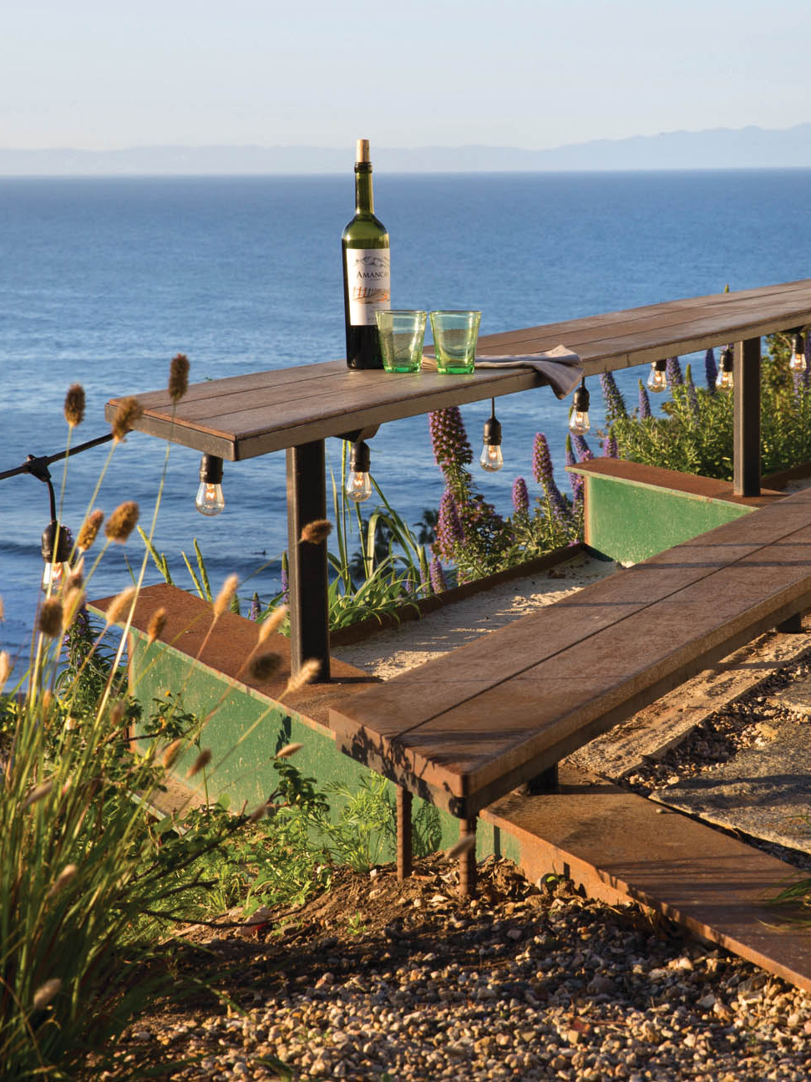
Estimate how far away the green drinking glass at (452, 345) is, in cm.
282.6
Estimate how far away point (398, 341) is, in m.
2.916
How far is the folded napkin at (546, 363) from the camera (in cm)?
297.5
